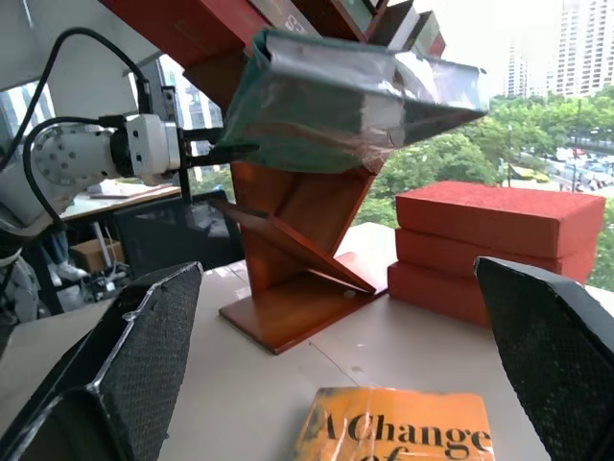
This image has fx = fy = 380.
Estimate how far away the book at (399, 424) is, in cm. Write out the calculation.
Actual size ≈ 14.5 cm
Endpoints: (305, 424), (487, 424)
Apparent size = 487 - 305 = 182 px
Depth = focal length · actual size / apparent size = 380 · 14.5 / 182 = 30.3 cm
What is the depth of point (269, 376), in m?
0.433
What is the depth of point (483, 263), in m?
0.097
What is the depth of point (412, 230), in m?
0.542
